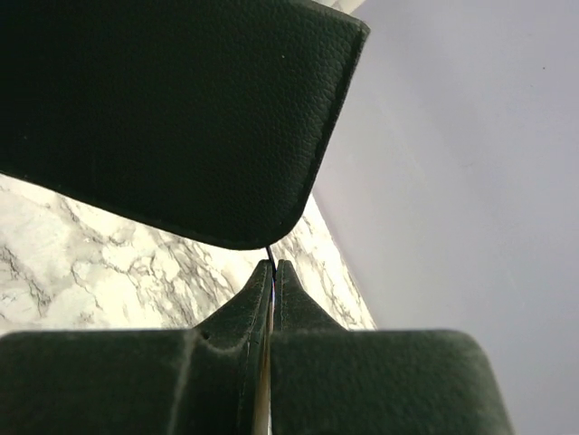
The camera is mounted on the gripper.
- depth of the spot at (285, 120): 5 inches
- the spot at (95, 250) depth: 16 inches
- the spot at (42, 238) camera range: 14 inches
- the spot at (105, 52) camera distance: 4 inches
